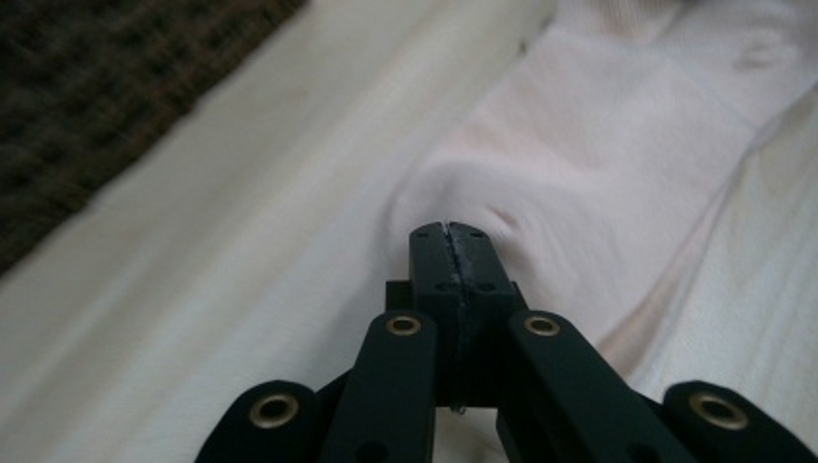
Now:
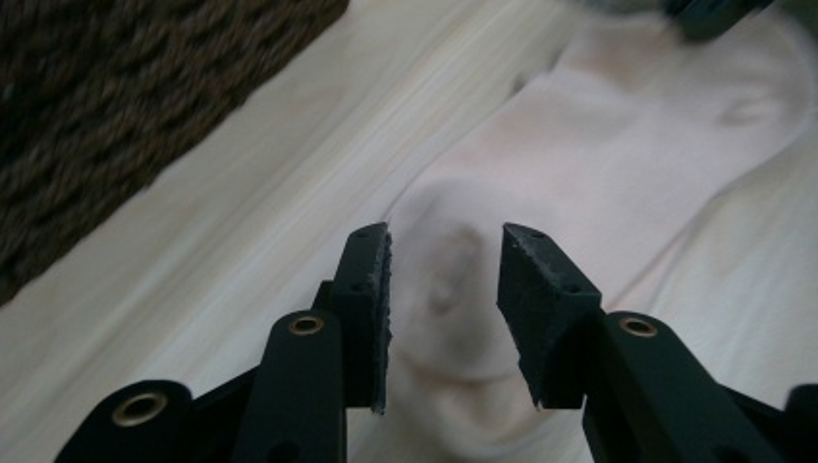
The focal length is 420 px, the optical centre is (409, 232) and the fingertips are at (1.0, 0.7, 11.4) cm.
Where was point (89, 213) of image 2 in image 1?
[17, 245]
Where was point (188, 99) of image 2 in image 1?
[123, 109]
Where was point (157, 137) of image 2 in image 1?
[89, 155]
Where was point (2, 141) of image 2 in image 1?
out of view
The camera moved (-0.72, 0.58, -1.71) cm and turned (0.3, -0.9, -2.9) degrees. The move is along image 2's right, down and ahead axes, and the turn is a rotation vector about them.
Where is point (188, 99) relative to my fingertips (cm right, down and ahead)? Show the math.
Match in image 1: (123, 109)
Lens distortion: small
Corrected for the turn = (123, 109) rotated by (-0.3, 0.9, 2.9) degrees = (139, 99)
Shift in x = 139 - 188 = -49 px
Pixels from centre = 139 - 409 = -270 px
Depth = (focal length * move right - pixels from centre * move ahead) / shift = (420 * (-0.72) - (-270) * (-1.71)) / (-49) = (-302.4 - 461.7) / (-49) = -764.1 / (-49) = 15.6 cm
Right of the camera = (x - centre x) * depth / focal length = (188 - 409) * 15.6 / 420 = -8.2 cm
Down from the camera = (y - centre y) * depth / focal length = (99 - 232) * 15.6 / 420 = -4.9 cm
From the fingertips = (right, down, depth) - fingertips = (-8.2, -4.9, 15.6) - (1.0, 0.7, 11.4) = (-9.2, -5.6, 4.2) cm
Between the fingers? no
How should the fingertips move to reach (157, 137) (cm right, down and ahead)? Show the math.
Match in image 1: (89, 155)
Lens distortion: small
Corrected for the turn = (89, 155) rotated by (-0.3, 0.9, 2.9) degrees = (104, 142)
Shift in x = 104 - 157 = -53 px
Pixels from centre = 104 - 409 = -305 px
Depth = (focal length * move right - pixels from centre * move ahead) / shift = (420 * (-0.72) - (-305) * (-1.71)) / (-53) = (-302.4 - 521.55) / (-53) = -823.95 / (-53) = 15.5 cm
Right of the camera = (x - centre x) * depth / focal length = (157 - 409) * 15.5 / 420 = -9.3 cm
Down from the camera = (y - centre y) * depth / focal length = (137 - 232) * 15.5 / 420 = -3.5 cm
From the fingertips = (right, down, depth) - fingertips = (-9.3, -3.5, 15.5) - (1.0, 0.7, 11.4) = (-10.3, -4.2, 4.1) cm
Between the fingers? no
